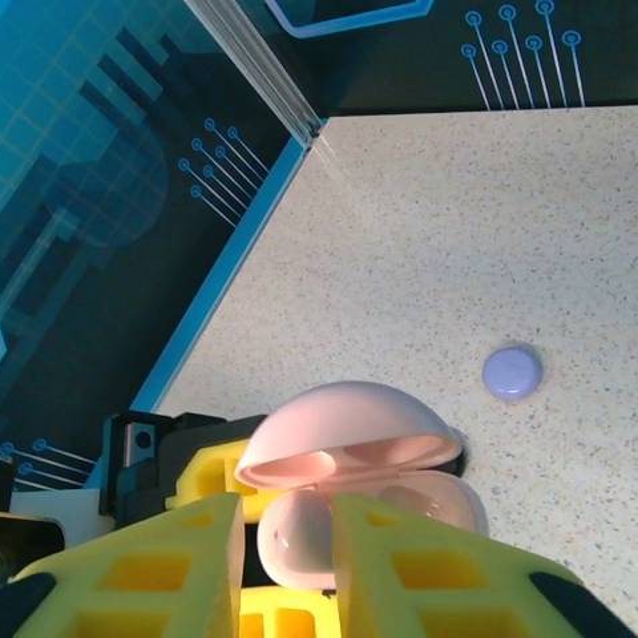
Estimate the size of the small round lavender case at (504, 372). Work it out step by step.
Actual size ≈ 5.0 cm
Opposite edges: (483, 372), (542, 372)
Apparent size = 542 − 483 = 59 px
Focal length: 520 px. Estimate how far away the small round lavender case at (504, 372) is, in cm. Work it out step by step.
Distance = focal length × actual size ÷ apparent size = 520 × 5.0 ÷ 59 = 44.1 cm
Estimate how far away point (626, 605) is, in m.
0.36
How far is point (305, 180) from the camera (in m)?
0.79
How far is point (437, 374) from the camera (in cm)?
52.3
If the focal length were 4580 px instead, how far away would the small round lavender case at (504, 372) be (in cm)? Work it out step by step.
Distance = focal length × actual size ÷ apparent size = 4580 × 5.0 ÷ 59 = 388.1 cm
